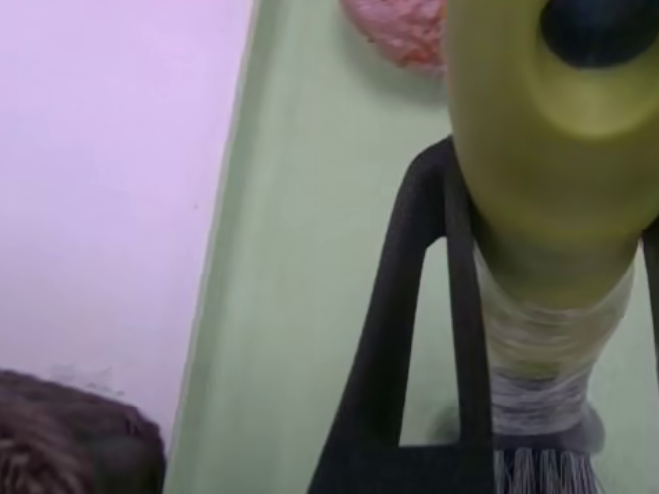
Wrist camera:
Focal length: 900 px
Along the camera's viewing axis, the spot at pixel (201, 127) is 37.2 centimetres out.
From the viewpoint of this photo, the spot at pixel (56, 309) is 40.6 centimetres away.
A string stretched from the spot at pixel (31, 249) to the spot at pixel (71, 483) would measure 16.1 centimetres.
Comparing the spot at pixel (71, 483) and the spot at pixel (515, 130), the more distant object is the spot at pixel (71, 483).
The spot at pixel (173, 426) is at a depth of 38.0 centimetres.
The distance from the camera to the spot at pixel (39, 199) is 40.9 centimetres.
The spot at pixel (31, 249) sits 41.2 centimetres from the camera.
